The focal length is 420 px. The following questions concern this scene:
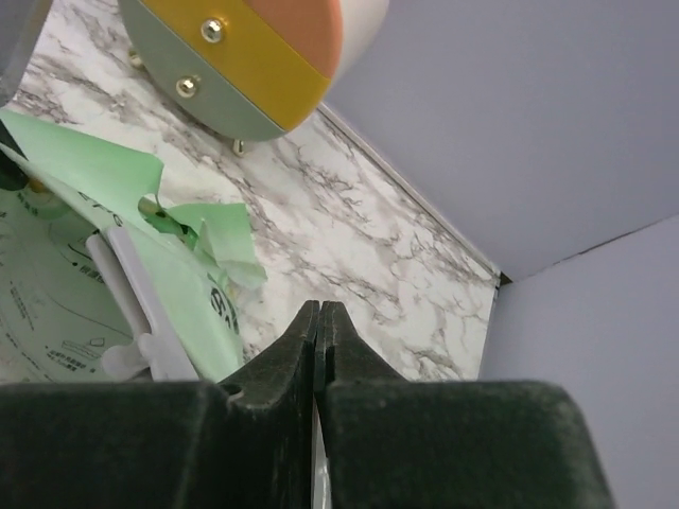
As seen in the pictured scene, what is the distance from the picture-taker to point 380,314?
553 mm

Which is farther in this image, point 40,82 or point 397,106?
point 397,106

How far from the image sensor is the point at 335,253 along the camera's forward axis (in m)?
0.550

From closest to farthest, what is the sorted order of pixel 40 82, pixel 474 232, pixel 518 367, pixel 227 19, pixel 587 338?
pixel 227 19
pixel 40 82
pixel 587 338
pixel 518 367
pixel 474 232

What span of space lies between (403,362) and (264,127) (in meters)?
0.334

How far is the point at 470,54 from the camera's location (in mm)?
545

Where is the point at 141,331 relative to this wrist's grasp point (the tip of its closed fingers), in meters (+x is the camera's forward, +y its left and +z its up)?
(0.053, 0.090, -0.018)

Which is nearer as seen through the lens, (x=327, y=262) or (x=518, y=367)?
(x=327, y=262)

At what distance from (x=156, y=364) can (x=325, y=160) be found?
0.461 metres

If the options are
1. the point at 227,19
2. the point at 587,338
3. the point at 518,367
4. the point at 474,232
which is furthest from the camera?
the point at 474,232

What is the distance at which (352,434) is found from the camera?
32 millimetres

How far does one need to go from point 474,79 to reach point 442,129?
0.287 ft

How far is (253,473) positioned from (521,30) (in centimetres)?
59.4

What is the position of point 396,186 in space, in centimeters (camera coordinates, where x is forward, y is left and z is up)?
(68.3, -8.9, 11.5)

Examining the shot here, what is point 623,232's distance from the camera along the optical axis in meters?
0.632

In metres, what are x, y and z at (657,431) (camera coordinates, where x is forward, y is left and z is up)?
(0.427, -0.327, -0.181)

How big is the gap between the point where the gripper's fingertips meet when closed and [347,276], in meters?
0.396

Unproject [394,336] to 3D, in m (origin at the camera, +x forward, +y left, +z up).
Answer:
(0.550, -0.069, -0.106)

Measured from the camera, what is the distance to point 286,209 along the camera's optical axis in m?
0.533

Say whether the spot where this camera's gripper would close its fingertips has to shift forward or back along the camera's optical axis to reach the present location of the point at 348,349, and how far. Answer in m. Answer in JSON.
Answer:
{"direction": "back", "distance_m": 0.052}

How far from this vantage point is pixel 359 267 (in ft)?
1.849

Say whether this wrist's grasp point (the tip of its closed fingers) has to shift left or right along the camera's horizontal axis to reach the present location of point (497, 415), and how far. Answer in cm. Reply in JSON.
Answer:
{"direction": "right", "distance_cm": 1.9}

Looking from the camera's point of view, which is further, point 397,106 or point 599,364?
point 397,106

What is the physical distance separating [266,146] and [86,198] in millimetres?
367

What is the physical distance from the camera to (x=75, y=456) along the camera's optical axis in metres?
0.031

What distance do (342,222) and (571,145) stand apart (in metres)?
0.336

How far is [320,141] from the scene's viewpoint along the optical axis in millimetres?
622
